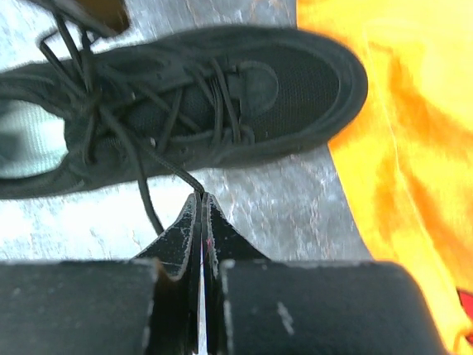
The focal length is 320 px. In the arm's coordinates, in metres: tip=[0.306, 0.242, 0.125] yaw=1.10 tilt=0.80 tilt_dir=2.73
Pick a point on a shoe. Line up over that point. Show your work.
Shoe: at (235, 96)
Spot straight below the gripper: (211, 173)
Error right in the picture: about 0.017 m
Error up in the picture: about 0.053 m
Picture right, in the arm's axes = (cos(yaw), sin(yaw)) = (cos(1.10), sin(1.10)) = (0.454, 0.891)
Picture up, in the arm's axes = (-sin(yaw), cos(yaw)) = (-0.891, 0.454)
Move = error right * picture right + error up * picture up = 0.017 * (0.454, 0.891) + 0.053 * (-0.891, 0.454) = (-0.040, 0.039) m
Goal = tip + move = (0.306, 0.242) + (-0.040, 0.039) = (0.266, 0.281) m
Distance to move = sqrt((-0.040)^2 + 0.039^2) = 0.056 m
Lined up to begin with (within 0.02 m)? 0.056 >= 0.02, so no
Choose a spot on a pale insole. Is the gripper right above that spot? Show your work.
Pale insole: at (12, 146)
Spot straight below the gripper: (211, 173)
Error right in the picture: about -0.128 m
Error up in the picture: about 0.025 m
Picture right, in the arm's axes = (cos(yaw), sin(yaw)) = (cos(1.10), sin(1.10)) = (0.454, 0.891)
Picture up, in the arm's axes = (-sin(yaw), cos(yaw)) = (-0.891, 0.454)
Move = error right * picture right + error up * picture up = -0.128 * (0.454, 0.891) + 0.025 * (-0.891, 0.454) = (-0.080, -0.103) m
Goal = tip + move = (0.306, 0.242) + (-0.080, -0.103) = (0.226, 0.139) m
Distance to move = sqrt((-0.080)^2 + (-0.103)^2) = 0.130 m
Lined up (within 0.02 m)? 0.130 >= 0.02, so no
